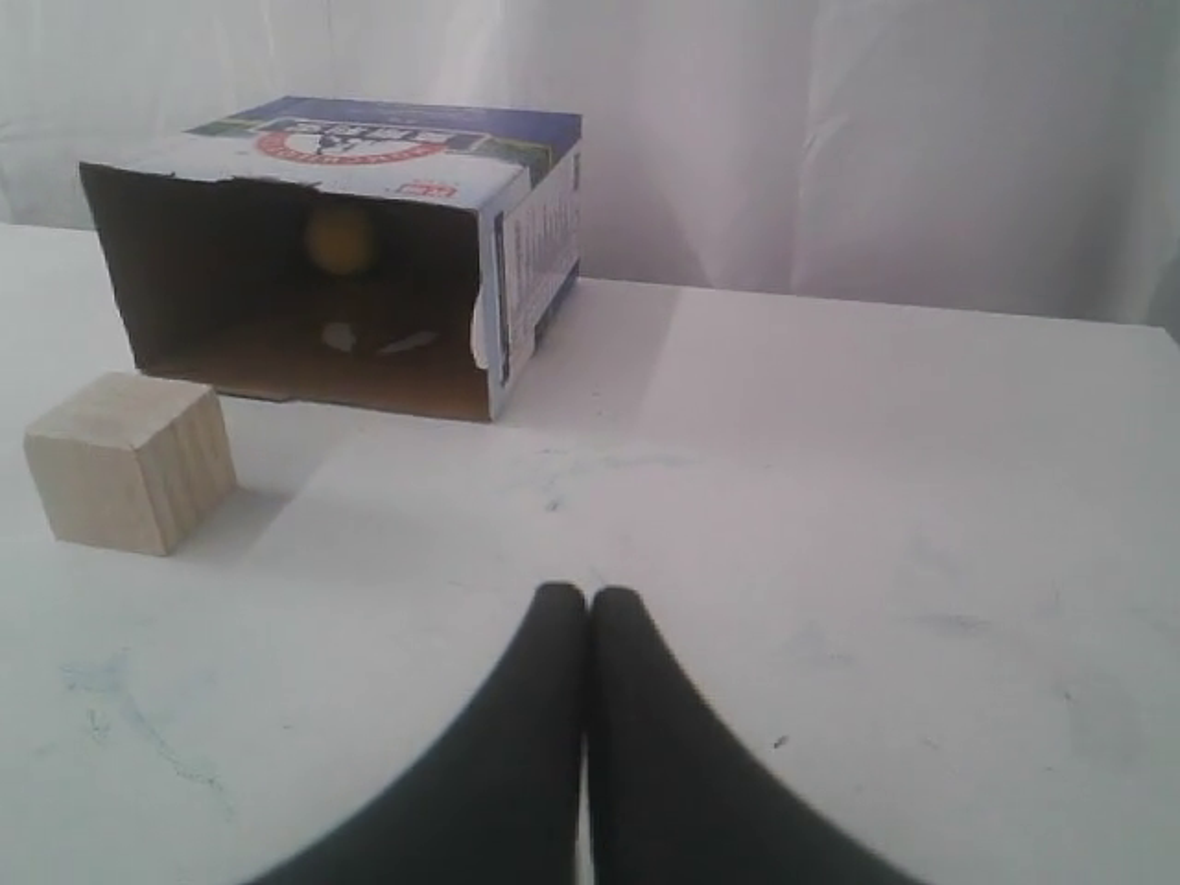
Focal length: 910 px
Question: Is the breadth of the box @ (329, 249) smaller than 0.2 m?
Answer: no

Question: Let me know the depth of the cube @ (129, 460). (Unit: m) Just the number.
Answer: 0.406

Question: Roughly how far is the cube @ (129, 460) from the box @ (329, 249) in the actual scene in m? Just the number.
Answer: 0.329

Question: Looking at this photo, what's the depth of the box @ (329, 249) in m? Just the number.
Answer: 0.701

